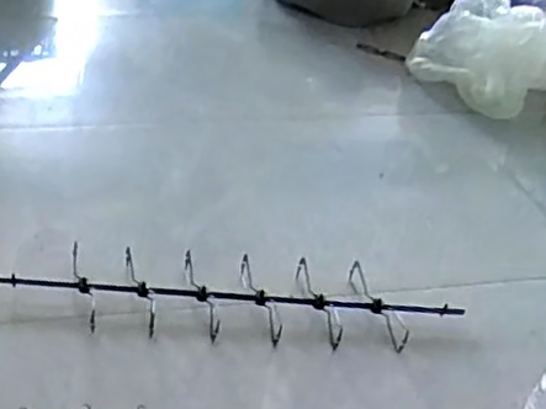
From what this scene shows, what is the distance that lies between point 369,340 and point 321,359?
82 mm

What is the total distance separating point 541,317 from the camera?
120.9 centimetres

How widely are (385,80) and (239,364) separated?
0.915m

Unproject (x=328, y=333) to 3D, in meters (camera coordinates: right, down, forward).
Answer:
(0.075, 0.183, 1.083)

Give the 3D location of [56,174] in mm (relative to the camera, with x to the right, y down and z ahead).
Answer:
(-387, -55, 1292)

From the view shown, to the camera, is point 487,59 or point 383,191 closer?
point 383,191

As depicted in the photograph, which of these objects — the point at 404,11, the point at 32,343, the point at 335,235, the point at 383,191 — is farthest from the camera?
the point at 404,11

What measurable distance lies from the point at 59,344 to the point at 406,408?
46.4cm

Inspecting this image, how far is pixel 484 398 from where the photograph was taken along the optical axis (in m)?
1.055

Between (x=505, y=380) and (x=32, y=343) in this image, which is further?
(x=505, y=380)

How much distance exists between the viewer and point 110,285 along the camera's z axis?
3.437 ft

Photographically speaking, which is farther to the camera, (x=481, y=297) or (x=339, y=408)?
(x=481, y=297)

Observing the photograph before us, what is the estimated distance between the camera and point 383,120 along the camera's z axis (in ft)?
5.336

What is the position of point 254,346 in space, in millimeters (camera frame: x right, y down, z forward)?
(-27, 199, 1046)

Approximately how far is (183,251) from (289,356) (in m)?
0.215

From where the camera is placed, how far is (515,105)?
5.558 feet

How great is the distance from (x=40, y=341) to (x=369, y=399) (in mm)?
444

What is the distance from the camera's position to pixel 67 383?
36.63 inches

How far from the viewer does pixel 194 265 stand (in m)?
1.104

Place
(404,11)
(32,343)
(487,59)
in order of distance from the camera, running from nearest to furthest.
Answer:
(32,343) < (487,59) < (404,11)

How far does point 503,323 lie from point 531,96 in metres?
0.693

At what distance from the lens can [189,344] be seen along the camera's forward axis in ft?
3.362

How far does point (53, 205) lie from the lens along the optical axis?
3.831 ft
